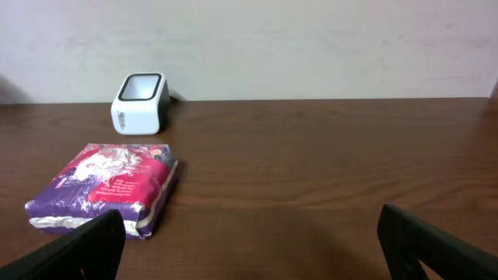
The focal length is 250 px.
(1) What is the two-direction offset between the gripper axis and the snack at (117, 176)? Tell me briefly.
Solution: You'd move 14.6 cm to the left and 8.3 cm down.
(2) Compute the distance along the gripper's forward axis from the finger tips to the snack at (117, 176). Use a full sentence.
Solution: To be level with the snack at (117, 176), the gripper must still advance 16.5 cm.
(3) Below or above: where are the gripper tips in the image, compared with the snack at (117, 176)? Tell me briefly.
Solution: In the image, the gripper tips are below the snack at (117, 176).
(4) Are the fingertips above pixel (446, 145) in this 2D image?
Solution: No.
